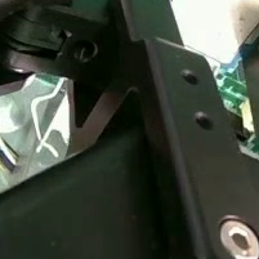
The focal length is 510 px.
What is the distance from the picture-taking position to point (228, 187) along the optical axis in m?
0.07

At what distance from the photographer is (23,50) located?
110 mm

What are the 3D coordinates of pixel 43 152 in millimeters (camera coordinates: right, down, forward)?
(-31, 8, 195)

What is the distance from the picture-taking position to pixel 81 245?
0.07 metres

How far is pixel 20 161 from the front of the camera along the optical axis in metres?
0.22

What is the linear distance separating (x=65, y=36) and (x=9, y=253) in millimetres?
61

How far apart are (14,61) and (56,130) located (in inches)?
3.23

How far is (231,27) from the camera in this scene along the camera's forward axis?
0.15 meters

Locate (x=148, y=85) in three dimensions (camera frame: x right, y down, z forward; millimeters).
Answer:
(3, -8, 88)

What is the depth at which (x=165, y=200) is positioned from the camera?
0.07 metres

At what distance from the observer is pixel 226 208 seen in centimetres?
7.1

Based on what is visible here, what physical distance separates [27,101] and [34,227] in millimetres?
168

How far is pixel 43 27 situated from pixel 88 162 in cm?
4.3

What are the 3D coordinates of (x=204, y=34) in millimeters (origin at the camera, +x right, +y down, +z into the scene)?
(23, -30, 157)

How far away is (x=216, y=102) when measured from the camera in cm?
9.0

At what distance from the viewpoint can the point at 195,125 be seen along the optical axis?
0.08 meters

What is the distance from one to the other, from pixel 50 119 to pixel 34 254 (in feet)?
0.42
